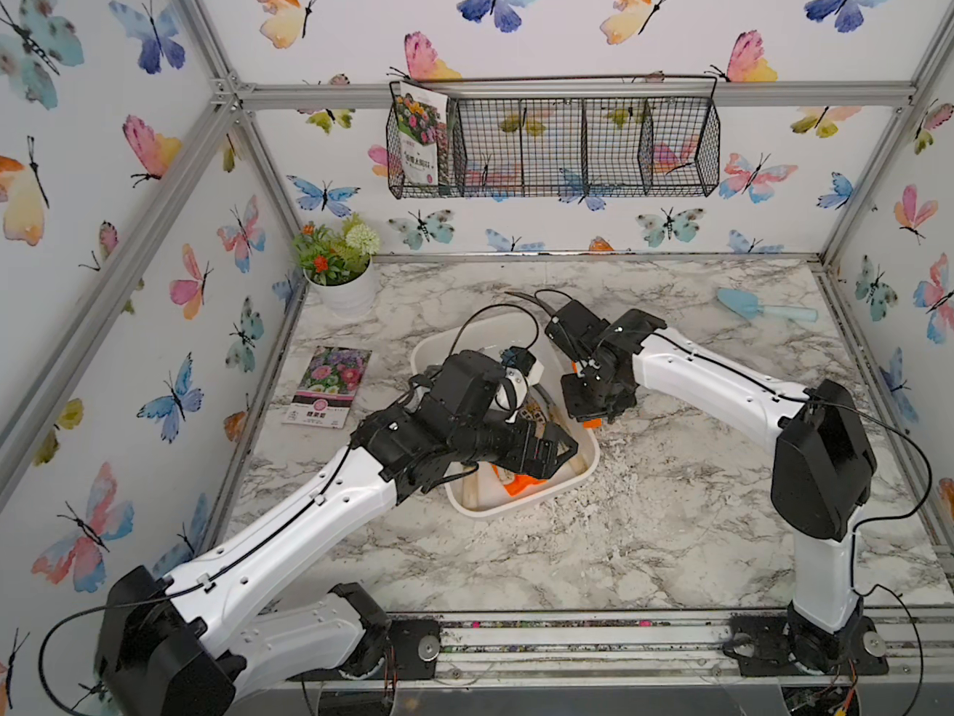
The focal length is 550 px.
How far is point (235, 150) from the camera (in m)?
0.999
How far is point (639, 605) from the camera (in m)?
0.792
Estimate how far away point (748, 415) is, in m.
0.527
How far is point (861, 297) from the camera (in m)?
1.166
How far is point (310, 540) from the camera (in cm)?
45.4
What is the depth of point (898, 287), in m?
1.045
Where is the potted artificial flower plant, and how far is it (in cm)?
(337, 268), 102.2 cm
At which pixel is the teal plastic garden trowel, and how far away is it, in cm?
(747, 303), 115.2 cm
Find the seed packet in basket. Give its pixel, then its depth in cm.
(422, 115), 88.7 cm
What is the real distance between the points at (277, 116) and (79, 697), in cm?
89.0
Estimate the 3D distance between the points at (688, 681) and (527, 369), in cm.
47.5
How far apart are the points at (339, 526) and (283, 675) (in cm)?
20.3
